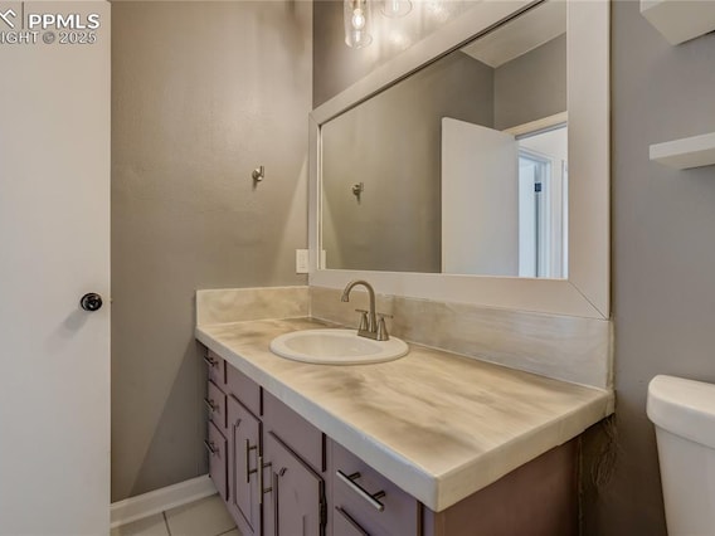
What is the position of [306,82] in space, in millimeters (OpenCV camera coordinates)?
(-267, -961, 1899)

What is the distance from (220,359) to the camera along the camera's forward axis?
4.60 feet

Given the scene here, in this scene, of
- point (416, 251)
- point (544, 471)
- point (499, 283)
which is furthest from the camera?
point (416, 251)

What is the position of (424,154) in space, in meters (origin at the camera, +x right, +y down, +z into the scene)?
(0.25, -0.43, 1.39)

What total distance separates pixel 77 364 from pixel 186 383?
461 mm

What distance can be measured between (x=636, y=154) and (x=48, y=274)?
5.46 feet

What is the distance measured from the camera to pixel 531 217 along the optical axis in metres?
1.02

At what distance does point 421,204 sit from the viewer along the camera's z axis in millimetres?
1409

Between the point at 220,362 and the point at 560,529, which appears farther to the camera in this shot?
the point at 220,362

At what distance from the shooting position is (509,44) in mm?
1067

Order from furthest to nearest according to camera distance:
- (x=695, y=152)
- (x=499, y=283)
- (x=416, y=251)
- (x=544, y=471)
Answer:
1. (x=416, y=251)
2. (x=499, y=283)
3. (x=544, y=471)
4. (x=695, y=152)

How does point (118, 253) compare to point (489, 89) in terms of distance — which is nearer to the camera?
point (489, 89)

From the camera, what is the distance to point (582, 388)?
0.85 m

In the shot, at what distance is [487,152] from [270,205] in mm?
1054

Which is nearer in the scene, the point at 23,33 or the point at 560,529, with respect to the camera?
the point at 560,529

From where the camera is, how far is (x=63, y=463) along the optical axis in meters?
1.21

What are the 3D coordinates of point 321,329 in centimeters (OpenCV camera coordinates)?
(-15, 26, 154)

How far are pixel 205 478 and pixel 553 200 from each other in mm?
1747

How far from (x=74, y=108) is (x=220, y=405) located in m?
1.17

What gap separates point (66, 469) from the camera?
1212 mm

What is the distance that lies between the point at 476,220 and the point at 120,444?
5.27 ft

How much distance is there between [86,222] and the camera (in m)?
1.23

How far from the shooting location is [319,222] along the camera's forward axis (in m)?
1.86
